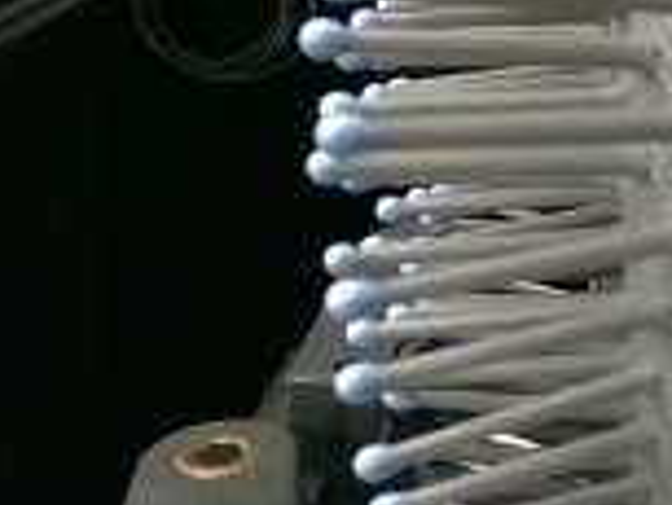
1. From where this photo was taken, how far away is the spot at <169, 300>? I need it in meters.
~1.383 meters
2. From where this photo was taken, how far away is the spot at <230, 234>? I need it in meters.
~1.434 meters
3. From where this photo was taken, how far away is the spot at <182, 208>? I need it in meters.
~1.404 meters
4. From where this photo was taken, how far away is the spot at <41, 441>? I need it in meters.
~1.288 meters
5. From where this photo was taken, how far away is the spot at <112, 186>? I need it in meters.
~1.353 meters
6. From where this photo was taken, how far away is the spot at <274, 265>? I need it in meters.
~1.461 meters
